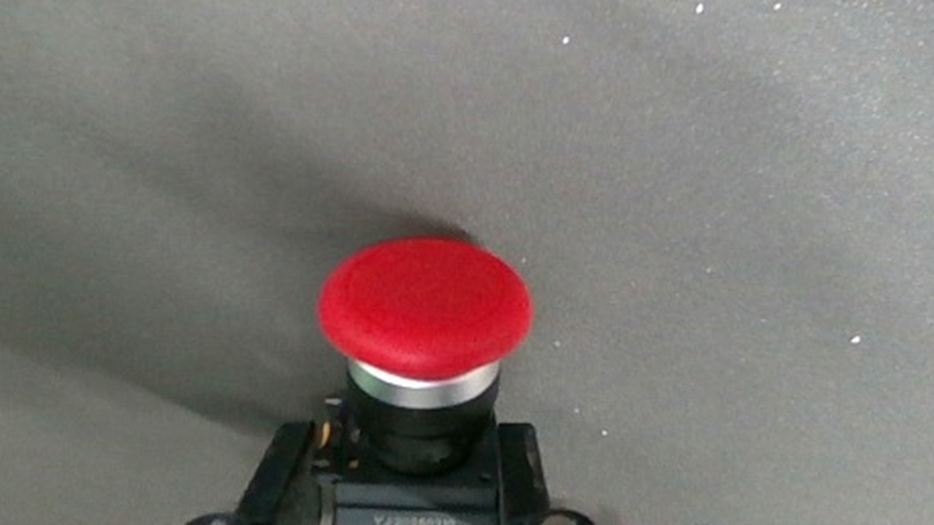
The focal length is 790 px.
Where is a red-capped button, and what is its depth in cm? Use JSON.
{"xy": [418, 308], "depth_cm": 13.8}
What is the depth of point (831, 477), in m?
0.189
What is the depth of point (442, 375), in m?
0.132
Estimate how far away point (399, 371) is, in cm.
13.2
